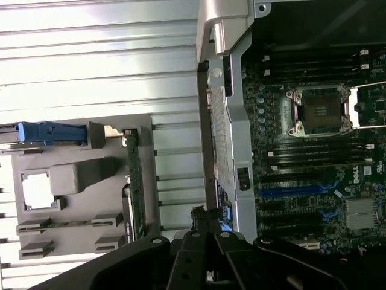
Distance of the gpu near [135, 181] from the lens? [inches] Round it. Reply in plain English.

The gpu near [135, 181] has a depth from the camera of 12in.

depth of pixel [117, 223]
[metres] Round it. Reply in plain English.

The distance between the lens and pixel [117, 223] is 0.35m.

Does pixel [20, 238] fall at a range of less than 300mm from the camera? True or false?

False

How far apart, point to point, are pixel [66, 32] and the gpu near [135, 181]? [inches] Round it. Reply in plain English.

Between pixel [66, 32] and the gpu near [135, 181], the distance is 10in.

